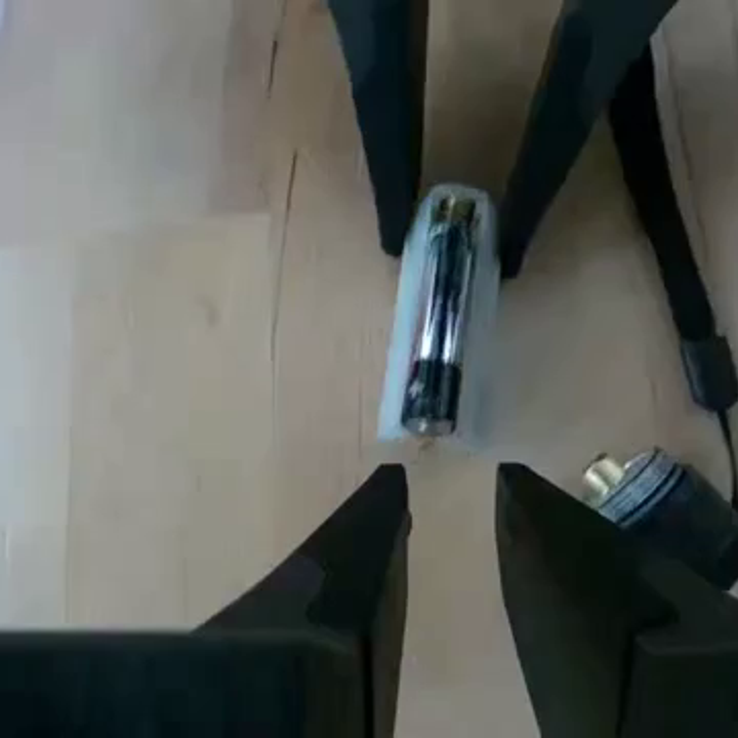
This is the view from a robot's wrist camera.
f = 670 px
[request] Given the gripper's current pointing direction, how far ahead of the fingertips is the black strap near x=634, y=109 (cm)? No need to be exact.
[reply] About 7 centimetres.
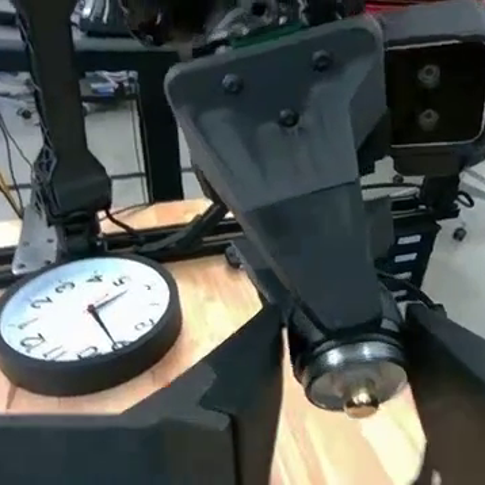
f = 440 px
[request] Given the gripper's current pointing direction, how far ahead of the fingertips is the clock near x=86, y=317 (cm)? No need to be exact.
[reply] About 33 centimetres.
